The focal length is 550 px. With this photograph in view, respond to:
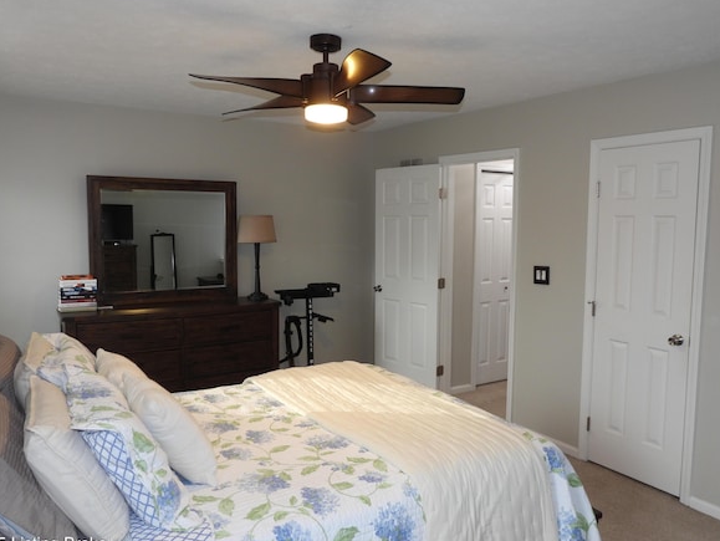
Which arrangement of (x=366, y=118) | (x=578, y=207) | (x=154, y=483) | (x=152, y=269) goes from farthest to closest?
(x=152, y=269), (x=578, y=207), (x=366, y=118), (x=154, y=483)

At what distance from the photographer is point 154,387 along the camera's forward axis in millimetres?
1979

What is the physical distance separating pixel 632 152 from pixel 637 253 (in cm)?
60

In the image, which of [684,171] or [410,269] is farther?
[410,269]

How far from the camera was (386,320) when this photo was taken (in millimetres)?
5107

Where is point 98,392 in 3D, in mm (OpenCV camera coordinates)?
(-867, 404, 1828)

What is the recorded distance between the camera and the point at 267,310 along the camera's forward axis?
439cm

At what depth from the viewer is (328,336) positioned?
17.3 feet

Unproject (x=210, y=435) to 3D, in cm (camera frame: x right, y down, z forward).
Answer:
(-60, 66, 220)

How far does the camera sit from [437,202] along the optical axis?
180 inches

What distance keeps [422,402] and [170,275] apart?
259cm

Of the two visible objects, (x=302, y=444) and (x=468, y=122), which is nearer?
(x=302, y=444)

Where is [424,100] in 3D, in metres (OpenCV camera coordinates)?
(0.28, -0.75, 2.45)

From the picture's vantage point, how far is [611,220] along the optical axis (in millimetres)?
3452

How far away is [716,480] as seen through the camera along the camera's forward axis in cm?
300

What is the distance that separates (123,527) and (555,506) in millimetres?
1517

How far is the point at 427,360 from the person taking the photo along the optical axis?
4.73 meters

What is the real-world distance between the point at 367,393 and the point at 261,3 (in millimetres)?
1781

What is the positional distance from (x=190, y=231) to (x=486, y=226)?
104 inches

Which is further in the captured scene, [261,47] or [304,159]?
[304,159]

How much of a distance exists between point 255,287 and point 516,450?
9.94ft

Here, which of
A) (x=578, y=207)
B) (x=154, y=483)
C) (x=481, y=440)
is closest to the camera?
(x=154, y=483)

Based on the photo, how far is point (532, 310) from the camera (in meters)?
3.97
